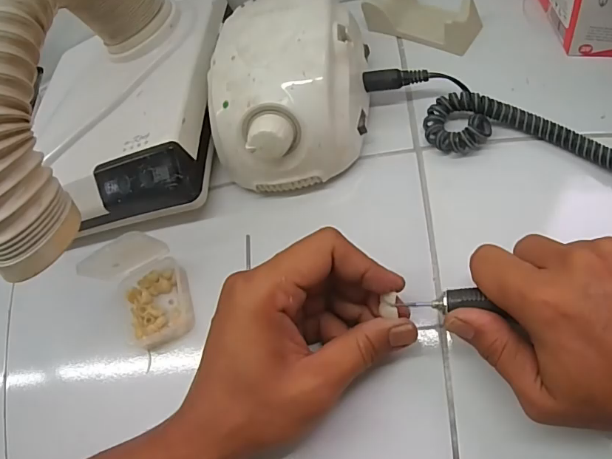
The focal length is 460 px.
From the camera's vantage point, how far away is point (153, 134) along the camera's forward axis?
30.2 centimetres

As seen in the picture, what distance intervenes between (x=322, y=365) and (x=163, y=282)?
157 mm

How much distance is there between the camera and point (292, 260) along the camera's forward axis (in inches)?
8.83

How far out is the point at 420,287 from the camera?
0.27 metres

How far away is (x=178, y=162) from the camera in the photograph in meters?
0.30

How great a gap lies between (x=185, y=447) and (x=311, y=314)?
105 mm

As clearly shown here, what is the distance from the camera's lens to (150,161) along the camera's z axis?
0.972 ft

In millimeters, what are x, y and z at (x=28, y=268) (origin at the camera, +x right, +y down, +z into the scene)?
(-153, 12, 215)

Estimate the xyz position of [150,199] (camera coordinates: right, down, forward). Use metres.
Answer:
(-0.110, -0.025, 0.309)

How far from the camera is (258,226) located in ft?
1.06

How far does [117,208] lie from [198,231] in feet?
0.21

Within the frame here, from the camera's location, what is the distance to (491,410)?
9.05 inches

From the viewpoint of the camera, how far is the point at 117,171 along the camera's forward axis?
305 mm

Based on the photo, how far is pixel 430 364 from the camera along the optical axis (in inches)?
9.90

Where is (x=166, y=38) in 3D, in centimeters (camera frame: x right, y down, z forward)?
(-11.7, -15.8, 33.5)
